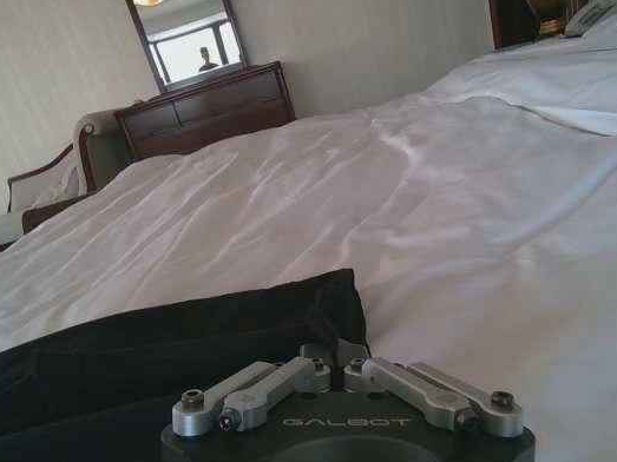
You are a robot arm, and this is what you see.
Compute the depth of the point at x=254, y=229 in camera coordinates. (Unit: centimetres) 62.5 centimetres.
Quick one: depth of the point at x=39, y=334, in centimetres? 50.4 centimetres.
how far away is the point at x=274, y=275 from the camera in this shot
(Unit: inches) 19.0 inches.
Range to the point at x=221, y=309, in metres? 0.393 metres.
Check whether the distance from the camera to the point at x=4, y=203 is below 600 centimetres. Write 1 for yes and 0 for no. 1
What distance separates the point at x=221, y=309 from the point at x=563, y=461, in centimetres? 26.8 centimetres.
